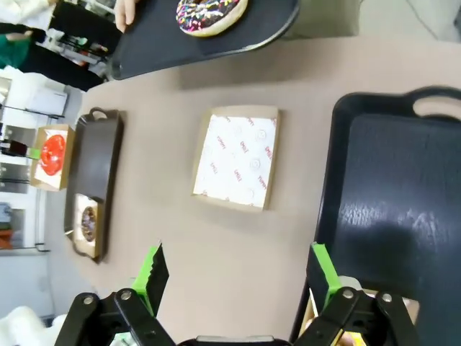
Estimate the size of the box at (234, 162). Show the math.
Physical size ~ 16.0 cm
Endpoints: (228, 207), (242, 105)
Apparent size = sqrt((242 - 228)**2 + (207 - 105)**2) = 103 px
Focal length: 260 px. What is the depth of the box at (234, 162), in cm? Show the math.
Depth = focal length * physical size / apparent size = 260 * 16.0 / 103 = 40.4 cm
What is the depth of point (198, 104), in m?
0.459
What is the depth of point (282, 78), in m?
0.367
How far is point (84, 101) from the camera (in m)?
0.779
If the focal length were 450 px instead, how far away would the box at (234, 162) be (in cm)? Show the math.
Depth = focal length * physical size / apparent size = 450 * 16.0 / 103 = 69.9 cm
